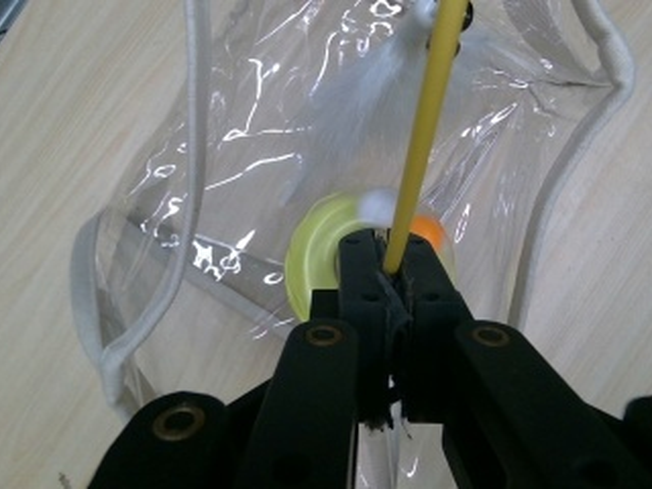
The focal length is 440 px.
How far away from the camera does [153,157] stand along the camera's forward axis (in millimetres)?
312

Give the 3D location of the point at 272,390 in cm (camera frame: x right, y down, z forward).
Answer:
(-0.8, 2.1, 6.2)

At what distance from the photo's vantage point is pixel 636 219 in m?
0.299

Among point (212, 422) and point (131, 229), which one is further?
point (131, 229)

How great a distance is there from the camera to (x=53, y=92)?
1.049ft

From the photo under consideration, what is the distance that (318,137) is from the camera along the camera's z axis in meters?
0.309

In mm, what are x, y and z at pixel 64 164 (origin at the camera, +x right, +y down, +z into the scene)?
(-186, -57, 318)

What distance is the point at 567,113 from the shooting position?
0.303m

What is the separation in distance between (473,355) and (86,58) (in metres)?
0.351

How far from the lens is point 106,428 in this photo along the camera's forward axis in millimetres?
314

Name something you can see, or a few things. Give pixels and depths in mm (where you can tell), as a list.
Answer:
- yellow toy (318, 253)
- thin yellow stick (420, 133)
- white fluffy tuft (369, 76): 307 mm

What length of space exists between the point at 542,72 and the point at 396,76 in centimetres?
10.3

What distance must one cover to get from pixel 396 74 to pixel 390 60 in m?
0.011

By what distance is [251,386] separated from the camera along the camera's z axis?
309 millimetres

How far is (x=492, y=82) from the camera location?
30.4 cm

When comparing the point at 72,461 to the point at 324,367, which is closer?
the point at 324,367

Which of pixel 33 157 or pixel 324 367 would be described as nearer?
pixel 324 367

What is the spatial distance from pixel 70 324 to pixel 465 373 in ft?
1.053
